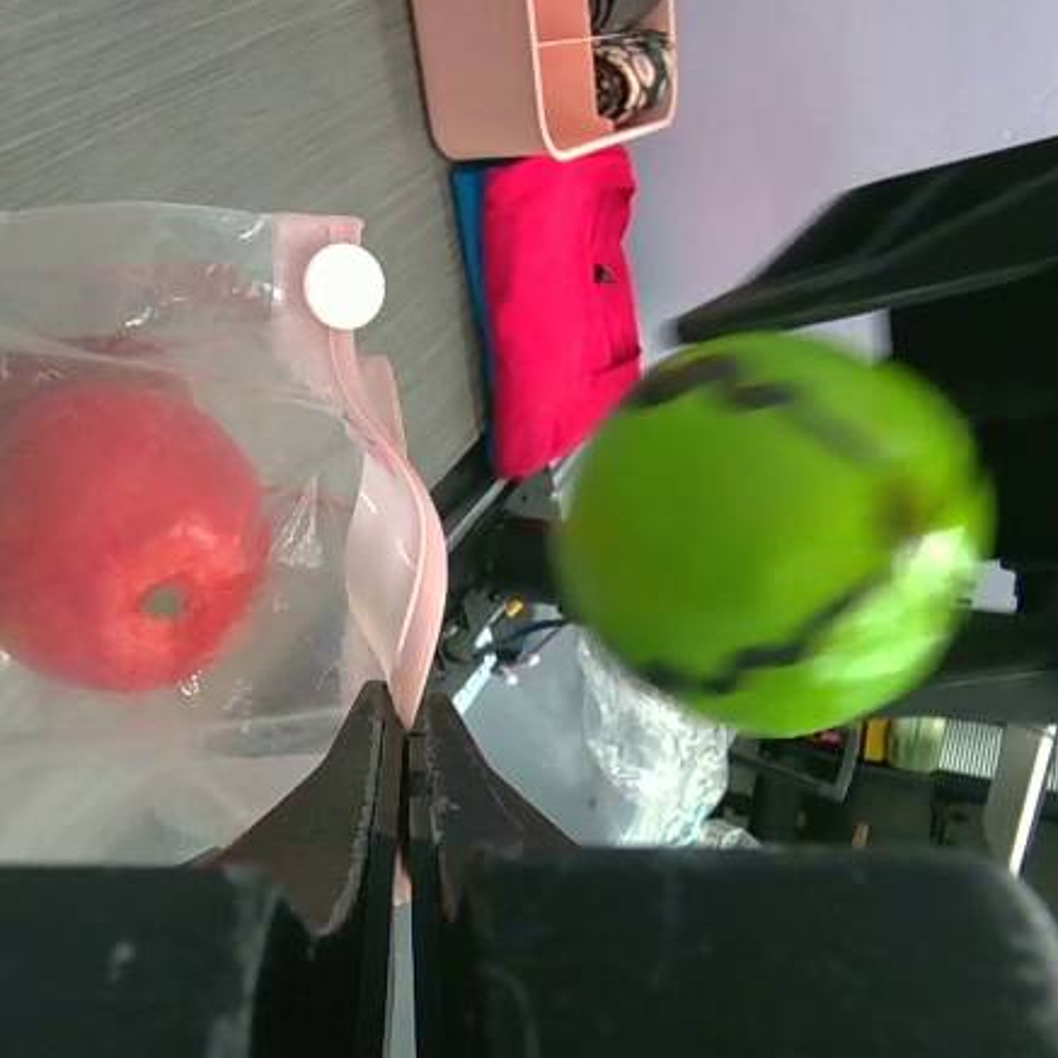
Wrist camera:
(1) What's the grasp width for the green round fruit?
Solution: 7.6 cm
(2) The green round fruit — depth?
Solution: 16.5 cm
